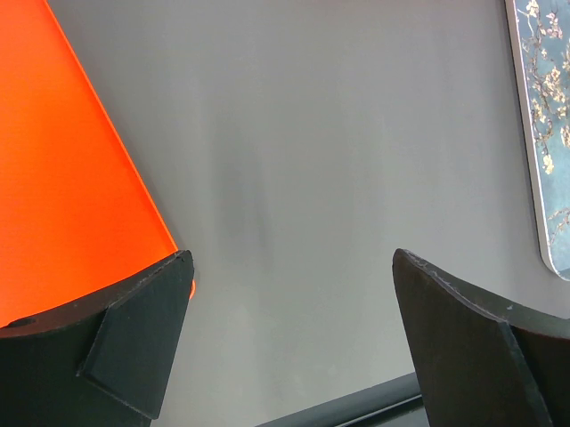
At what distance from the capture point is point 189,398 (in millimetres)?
295

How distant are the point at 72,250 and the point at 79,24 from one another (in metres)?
0.179

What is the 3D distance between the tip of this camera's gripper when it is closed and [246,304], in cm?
18.2

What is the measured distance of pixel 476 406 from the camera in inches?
3.22

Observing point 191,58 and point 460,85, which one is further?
point 460,85

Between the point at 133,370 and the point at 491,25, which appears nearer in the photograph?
the point at 133,370

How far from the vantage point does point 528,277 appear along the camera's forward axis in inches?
17.65

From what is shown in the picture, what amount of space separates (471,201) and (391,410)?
0.840 feet

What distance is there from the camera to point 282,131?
332 mm

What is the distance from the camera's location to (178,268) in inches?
5.15

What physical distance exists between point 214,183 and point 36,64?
6.22 inches

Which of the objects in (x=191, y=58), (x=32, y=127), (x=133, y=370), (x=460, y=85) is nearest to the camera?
(x=133, y=370)

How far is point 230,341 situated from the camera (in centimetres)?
30.9

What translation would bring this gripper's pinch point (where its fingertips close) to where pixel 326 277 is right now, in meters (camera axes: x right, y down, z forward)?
(0.035, 0.043, 0.195)

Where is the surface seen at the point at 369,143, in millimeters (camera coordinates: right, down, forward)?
(84, -74, 366)

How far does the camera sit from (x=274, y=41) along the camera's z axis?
33.1 centimetres

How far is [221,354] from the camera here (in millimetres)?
306

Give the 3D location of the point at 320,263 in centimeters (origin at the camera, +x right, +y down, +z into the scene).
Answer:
(3.0, 4.9, 34.2)

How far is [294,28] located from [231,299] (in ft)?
0.872

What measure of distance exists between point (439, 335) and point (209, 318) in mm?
238

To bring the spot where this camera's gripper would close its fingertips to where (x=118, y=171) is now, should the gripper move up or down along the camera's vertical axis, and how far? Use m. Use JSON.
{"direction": "up", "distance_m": 0.053}

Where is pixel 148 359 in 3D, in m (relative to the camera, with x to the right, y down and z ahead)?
(-0.043, 0.044, 0.104)

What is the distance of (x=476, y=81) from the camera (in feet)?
1.392

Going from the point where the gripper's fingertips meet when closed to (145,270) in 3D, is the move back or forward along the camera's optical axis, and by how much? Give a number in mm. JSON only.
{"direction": "back", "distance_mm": 35}

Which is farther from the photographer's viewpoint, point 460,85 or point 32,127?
point 460,85

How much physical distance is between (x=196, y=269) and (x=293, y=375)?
138 millimetres

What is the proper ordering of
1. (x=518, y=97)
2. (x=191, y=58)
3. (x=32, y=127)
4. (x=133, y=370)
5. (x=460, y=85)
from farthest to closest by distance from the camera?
(x=518, y=97) → (x=460, y=85) → (x=191, y=58) → (x=32, y=127) → (x=133, y=370)
